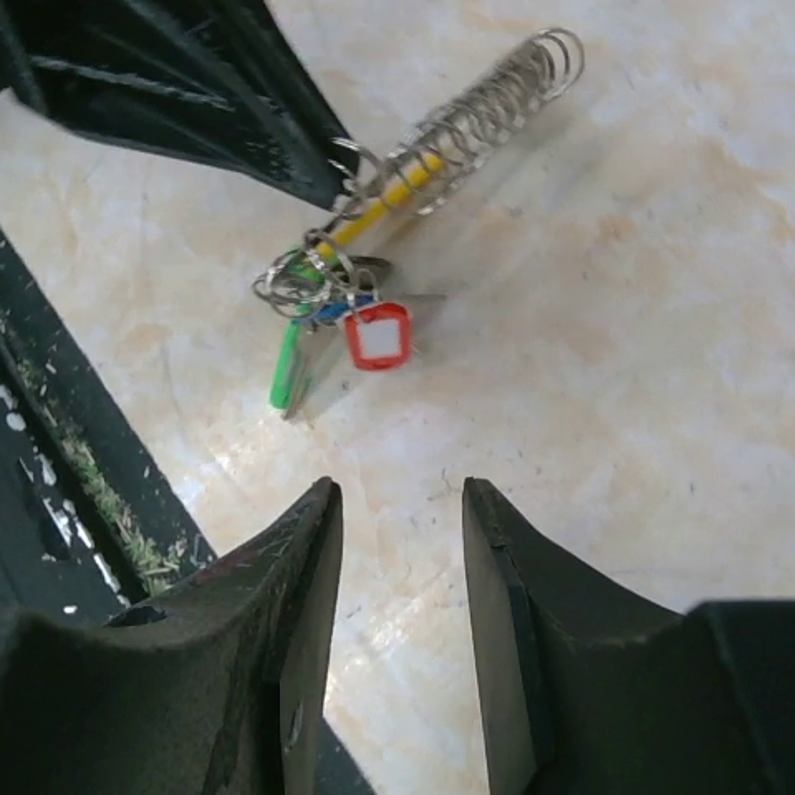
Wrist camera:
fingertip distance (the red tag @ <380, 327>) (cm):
9
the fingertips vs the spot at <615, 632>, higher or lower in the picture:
higher
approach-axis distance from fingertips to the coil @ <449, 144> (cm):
11
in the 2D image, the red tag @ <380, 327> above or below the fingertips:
above
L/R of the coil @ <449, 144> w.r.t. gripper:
right
